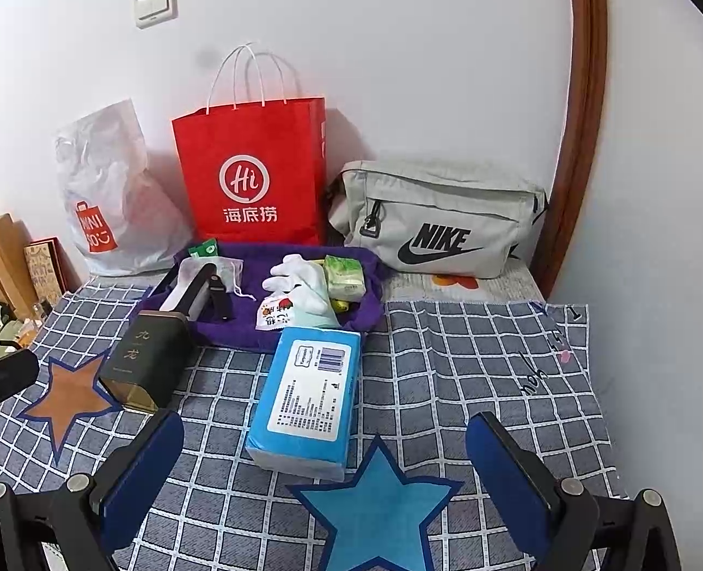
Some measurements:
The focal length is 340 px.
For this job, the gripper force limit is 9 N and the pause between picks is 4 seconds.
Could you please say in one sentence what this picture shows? The picture shows a robot gripper's open jaws above a cloth-covered surface holding bags, a container of small items and some packages.
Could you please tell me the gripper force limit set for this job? The gripper force limit is 9 N.
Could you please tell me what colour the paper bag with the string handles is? Bright red with white lettering.
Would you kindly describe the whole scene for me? Several everyday items are set out on a patterned cloth against a pale wall, with bags lined up at the back and smaller things in front of them. Dark gripper parts with blue pads reach in from the lower edges, and a brown wooden trim runs up the wall on the right.
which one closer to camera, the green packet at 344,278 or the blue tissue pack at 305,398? Comparing the green packet at 344,278 and the blue tissue pack at 305,398, the smaller distance from the camera belongs to the blue tissue pack.
